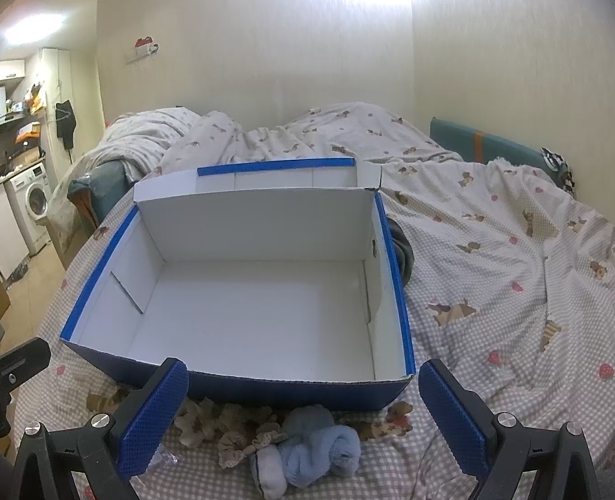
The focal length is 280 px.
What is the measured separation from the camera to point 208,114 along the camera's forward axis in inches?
51.44

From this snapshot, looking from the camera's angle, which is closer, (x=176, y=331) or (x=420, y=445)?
(x=420, y=445)

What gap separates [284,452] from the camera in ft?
0.60

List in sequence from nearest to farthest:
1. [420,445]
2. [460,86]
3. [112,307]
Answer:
[420,445] → [112,307] → [460,86]

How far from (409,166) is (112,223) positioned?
874mm

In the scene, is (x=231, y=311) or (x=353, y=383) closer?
(x=353, y=383)

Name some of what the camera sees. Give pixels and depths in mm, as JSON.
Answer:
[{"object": "beige frilly cloth", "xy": [226, 426], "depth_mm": 217}, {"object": "rolled light-blue sock", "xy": [321, 453], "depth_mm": 167}, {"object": "rumpled duvet", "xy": [307, 131], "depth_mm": 1243}]

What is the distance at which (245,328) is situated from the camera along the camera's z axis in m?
0.33

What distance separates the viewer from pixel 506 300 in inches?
13.81

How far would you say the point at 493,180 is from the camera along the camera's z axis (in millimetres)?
715

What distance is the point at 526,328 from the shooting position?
11.49 inches

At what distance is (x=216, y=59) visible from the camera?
136.3cm

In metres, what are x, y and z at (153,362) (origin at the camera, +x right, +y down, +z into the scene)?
(-0.199, 0.139, 0.297)

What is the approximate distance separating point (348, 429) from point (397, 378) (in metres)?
0.06

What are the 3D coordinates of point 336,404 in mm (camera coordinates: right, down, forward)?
(26, 137, 220)

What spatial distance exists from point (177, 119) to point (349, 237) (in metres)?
1.25

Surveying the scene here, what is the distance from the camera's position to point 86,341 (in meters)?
0.23

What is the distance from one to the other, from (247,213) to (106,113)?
184.1cm
